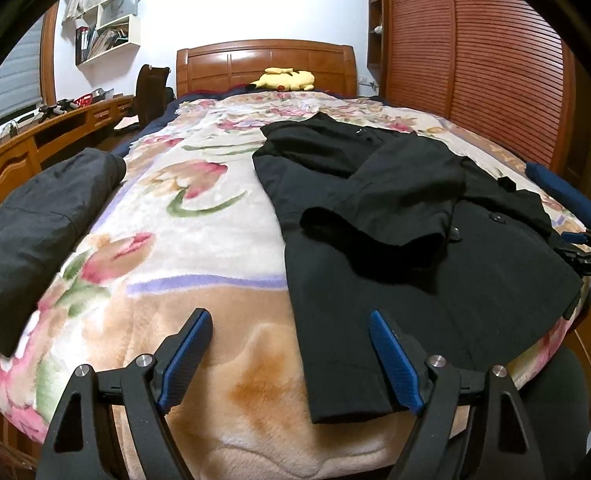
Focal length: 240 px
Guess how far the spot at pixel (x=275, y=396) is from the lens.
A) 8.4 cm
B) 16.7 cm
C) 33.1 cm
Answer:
A
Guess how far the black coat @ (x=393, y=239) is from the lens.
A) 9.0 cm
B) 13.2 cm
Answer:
B
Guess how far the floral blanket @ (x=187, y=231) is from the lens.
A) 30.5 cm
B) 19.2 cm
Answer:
B
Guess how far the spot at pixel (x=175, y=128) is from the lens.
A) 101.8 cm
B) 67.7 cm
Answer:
B
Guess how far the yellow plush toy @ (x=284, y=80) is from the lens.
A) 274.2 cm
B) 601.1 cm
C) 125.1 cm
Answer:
C
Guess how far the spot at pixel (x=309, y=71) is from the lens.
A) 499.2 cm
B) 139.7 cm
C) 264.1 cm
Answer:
B
